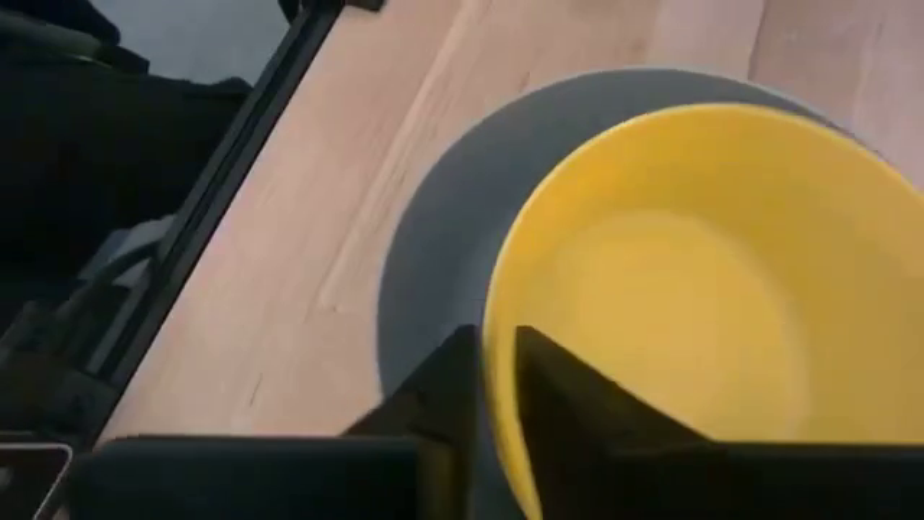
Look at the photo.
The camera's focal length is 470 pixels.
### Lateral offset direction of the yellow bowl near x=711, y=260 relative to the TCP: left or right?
right

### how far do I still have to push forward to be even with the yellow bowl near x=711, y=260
0.040 meters

